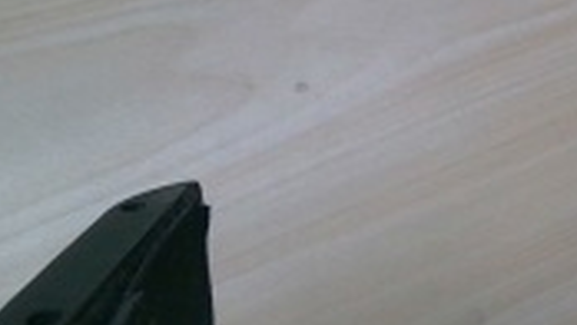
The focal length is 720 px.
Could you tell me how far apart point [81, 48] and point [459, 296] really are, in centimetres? Around 12.6 cm, point to point.
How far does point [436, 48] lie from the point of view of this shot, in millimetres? Its depth is about 220 mm.
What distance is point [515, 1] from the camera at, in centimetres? I'd estimate 22.8 cm.
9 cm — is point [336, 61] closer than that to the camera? no
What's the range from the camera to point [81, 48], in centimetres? Around 20.4 cm.
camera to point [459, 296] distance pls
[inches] Maybe 8.1 in.
